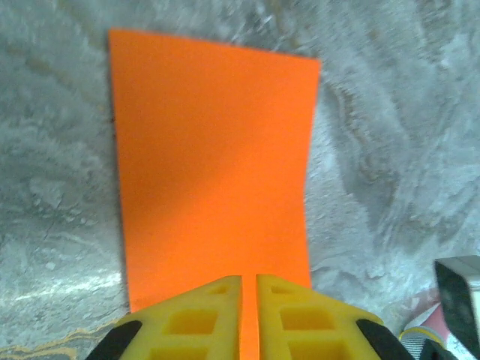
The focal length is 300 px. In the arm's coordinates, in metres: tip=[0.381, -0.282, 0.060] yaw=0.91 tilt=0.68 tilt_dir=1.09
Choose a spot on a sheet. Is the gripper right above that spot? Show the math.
Sheet: pixel (214, 150)
Where the gripper would land: (187, 239)
Offset right in the image ≈ 0.014 m
Offset up in the image ≈ 0.036 m
Image right, in the arm's axes = (cos(yaw), sin(yaw)) = (cos(0.91), sin(0.91)) = (0.614, 0.790)
Image up, in the arm's axes = (-sin(yaw), cos(yaw)) = (-0.790, 0.614)
Move = offset right · image right + offset up · image up = 0.014 · (0.614, 0.790) + 0.036 · (-0.790, 0.614) = (-0.020, 0.033) m
Target = tip + move = (0.381, -0.282) + (-0.020, 0.033) = (0.361, -0.249) m
Distance to move = √((-0.020)² + 0.033²) = 0.039 m
Lined up (within 0.02 m)? 0.039 ≥ 0.02, so no
